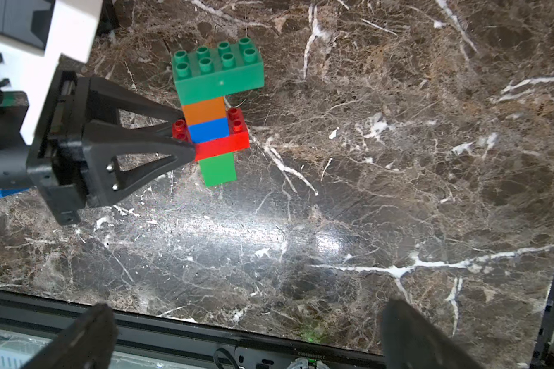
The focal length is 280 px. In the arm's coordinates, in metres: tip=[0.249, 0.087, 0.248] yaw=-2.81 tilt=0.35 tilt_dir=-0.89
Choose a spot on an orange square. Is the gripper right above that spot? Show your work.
Orange square: pixel (208, 110)
Where the gripper would land: (277, 174)
Gap right in the image ≈ -0.050 m
Gap up in the image ≈ 0.068 m
Image right, in the arm's axes = (cos(yaw), sin(yaw)) = (cos(-2.81), sin(-2.81)) = (-0.946, -0.326)
Image up, in the arm's axes = (-sin(yaw), cos(yaw)) = (0.326, -0.946)
Move = gap right * image right + gap up * image up = -0.050 * (-0.946, -0.326) + 0.068 * (0.326, -0.946) = (0.069, -0.048) m
Target = tip + move = (0.249, 0.087) + (0.069, -0.048) = (0.318, 0.039) m
Length of the move = sqrt(0.069^2 + (-0.048)^2) = 0.084 m
Lined up (within 0.02 m)? 0.084 >= 0.02, so no
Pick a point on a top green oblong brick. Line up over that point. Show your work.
Top green oblong brick: pixel (199, 84)
Where the gripper would land: (277, 174)
Gap right in the image ≈ -0.051 m
Gap up in the image ≈ 0.084 m
Image right, in the arm's axes = (cos(yaw), sin(yaw)) = (cos(-2.81), sin(-2.81)) = (-0.946, -0.326)
Image up, in the arm's axes = (-sin(yaw), cos(yaw)) = (0.326, -0.946)
Move = gap right * image right + gap up * image up = -0.051 * (-0.946, -0.326) + 0.084 * (0.326, -0.946) = (0.076, -0.063) m
Target = tip + move = (0.249, 0.087) + (0.076, -0.063) = (0.325, 0.024) m
Length of the move = sqrt(0.076^2 + (-0.063)^2) = 0.099 m
Lined up already (within 0.02 m)? 0.099 >= 0.02, so no
